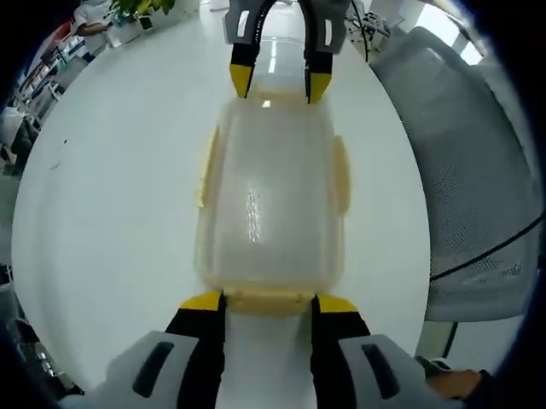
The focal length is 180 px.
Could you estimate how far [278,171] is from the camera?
146 mm

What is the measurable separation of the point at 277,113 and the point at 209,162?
8.3 centimetres

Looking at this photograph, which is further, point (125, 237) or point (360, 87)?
point (360, 87)

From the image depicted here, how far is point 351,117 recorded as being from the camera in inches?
6.70

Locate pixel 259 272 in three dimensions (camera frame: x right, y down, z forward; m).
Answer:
(-0.008, 0.044, 0.126)

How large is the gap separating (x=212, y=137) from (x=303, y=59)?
200 mm

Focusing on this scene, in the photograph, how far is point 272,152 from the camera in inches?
5.92

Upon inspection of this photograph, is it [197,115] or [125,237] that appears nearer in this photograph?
[125,237]

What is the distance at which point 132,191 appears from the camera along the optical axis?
137mm

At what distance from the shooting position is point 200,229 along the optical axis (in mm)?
132

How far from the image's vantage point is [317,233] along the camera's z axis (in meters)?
0.135

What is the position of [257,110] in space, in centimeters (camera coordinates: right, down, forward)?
(-1.3, -10.2, 16.2)

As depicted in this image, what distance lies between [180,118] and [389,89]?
1.120ft

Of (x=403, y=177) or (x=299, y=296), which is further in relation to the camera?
(x=403, y=177)

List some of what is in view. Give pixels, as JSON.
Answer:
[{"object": "grey mesh chair", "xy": [461, 170]}, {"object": "clear plastic food container", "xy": [270, 196]}, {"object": "white table", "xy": [111, 187]}]

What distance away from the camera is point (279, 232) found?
0.134m

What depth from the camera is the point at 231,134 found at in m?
0.153

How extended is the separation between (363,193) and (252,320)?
0.140m
